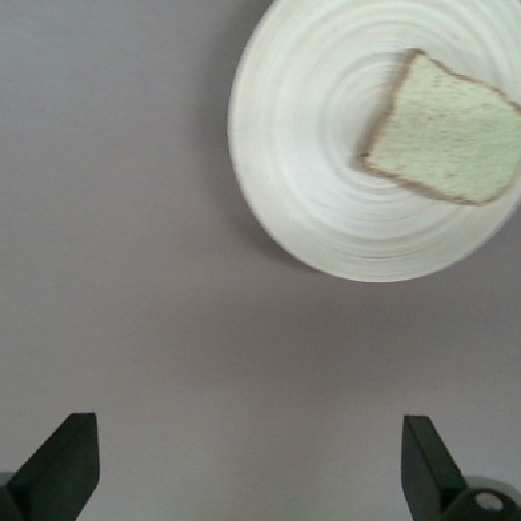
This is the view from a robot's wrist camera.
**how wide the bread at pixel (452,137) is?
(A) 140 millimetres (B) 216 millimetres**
(A)

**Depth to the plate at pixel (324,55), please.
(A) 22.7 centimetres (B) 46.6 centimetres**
(B)

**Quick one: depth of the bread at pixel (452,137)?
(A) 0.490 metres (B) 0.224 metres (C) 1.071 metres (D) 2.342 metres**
(A)

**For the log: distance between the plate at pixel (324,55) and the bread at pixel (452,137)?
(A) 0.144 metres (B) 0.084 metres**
(A)

